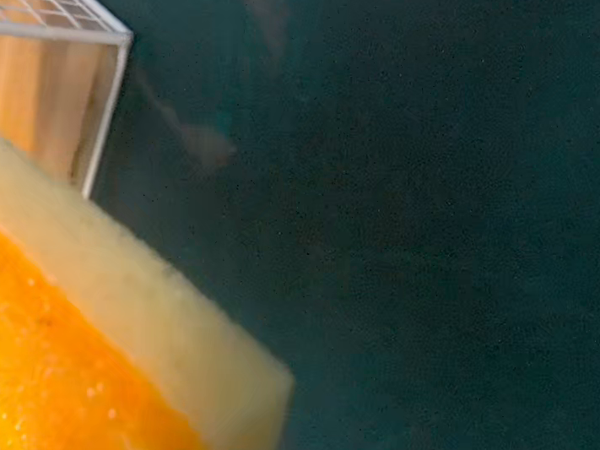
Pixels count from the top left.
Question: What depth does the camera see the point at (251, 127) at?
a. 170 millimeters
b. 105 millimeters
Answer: a. 170 millimeters

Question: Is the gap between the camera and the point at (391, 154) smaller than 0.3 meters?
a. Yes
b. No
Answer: a. Yes

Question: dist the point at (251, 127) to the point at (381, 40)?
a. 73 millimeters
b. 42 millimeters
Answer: b. 42 millimeters

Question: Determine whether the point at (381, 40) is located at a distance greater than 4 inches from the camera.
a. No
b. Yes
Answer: b. Yes

